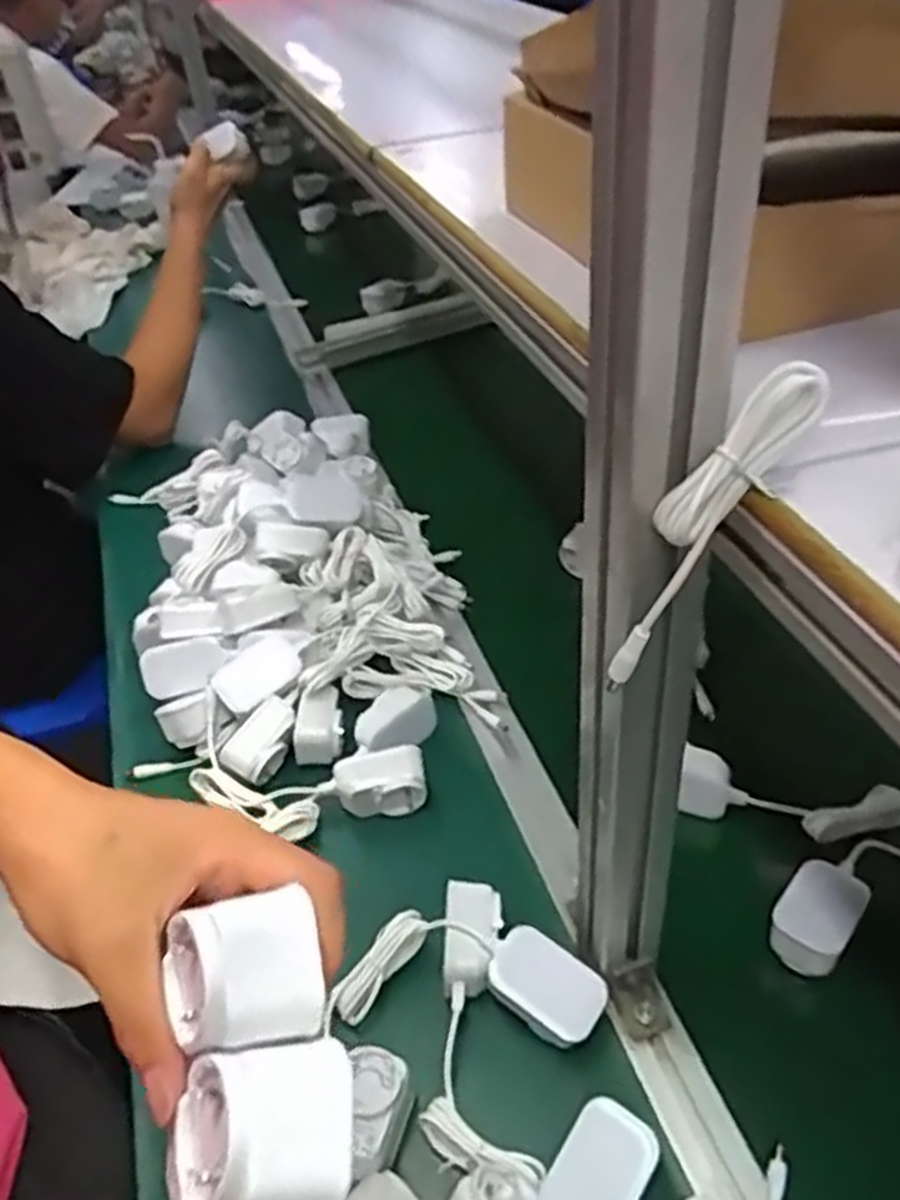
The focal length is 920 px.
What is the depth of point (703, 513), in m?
0.343
